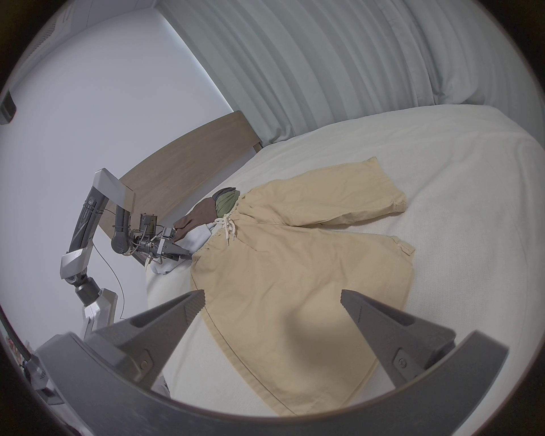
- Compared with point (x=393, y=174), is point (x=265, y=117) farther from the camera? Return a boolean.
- true
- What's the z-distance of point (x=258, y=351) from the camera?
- 150mm
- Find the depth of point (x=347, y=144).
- 511mm
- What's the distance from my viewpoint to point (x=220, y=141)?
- 1146mm
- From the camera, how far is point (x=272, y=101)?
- 1068mm
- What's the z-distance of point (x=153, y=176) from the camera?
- 810mm
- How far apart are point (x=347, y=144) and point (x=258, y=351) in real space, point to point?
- 674mm
